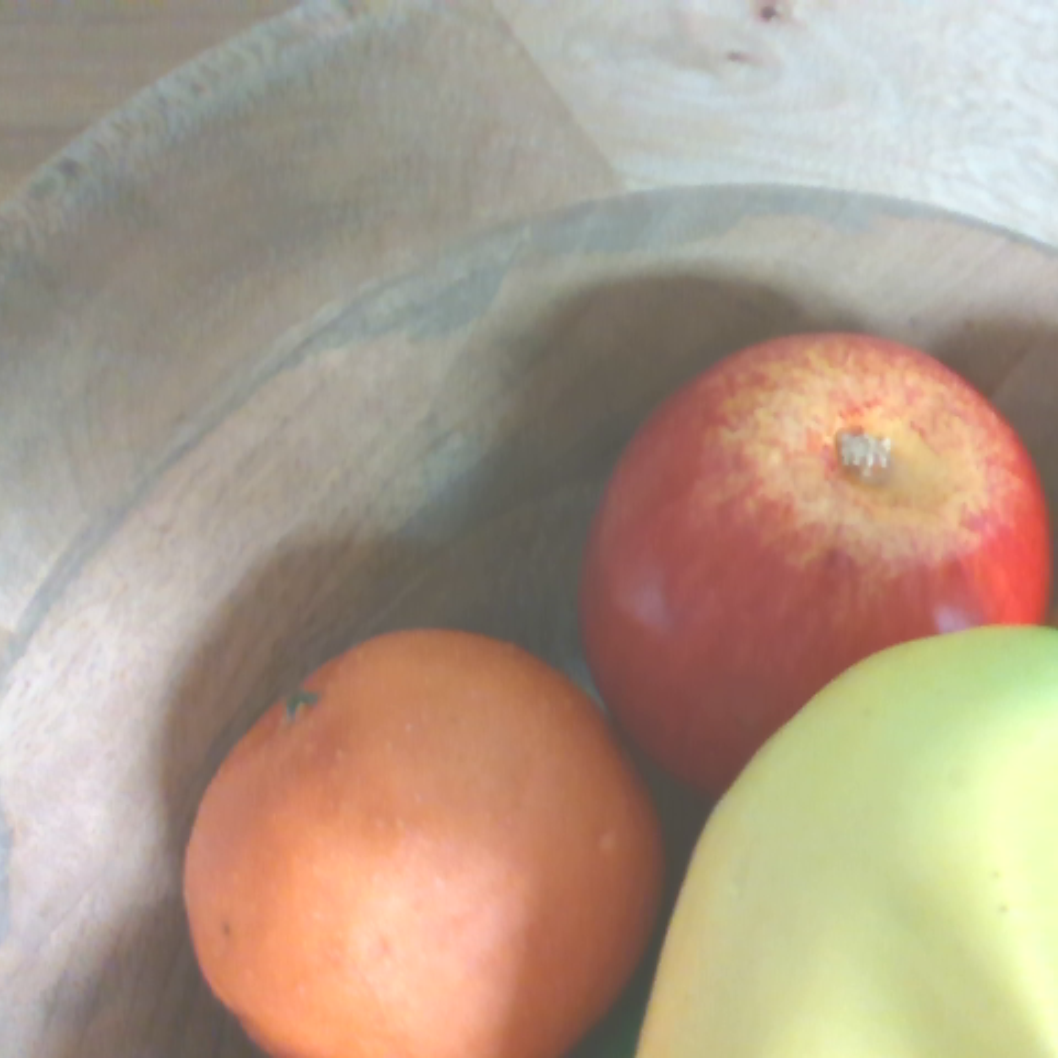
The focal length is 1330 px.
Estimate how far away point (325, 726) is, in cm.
19.9
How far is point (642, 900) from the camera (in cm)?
20.8
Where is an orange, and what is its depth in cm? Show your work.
Position in the image: (426, 847)
Endpoints: (190, 843), (660, 843)
Size in pixels = 660 - 190 = 470 px
Real size ≈ 7.2 cm
Distance = focal length · real size / size in pixels = 1330 · 7.2 / 470 = 20.4 cm
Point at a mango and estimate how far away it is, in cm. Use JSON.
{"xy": [931, 862], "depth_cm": 15.0}
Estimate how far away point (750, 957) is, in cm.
15.4
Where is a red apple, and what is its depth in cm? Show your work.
Position in the image: (810, 541)
Endpoints: (587, 648), (1007, 423)
Size in pixels = √((1007 - 587)² + (648 - 423)²) = 476 px
Real size ≈ 7.6 cm
Distance = focal length · real size / size in pixels = 1330 · 7.6 / 476 = 21.2 cm
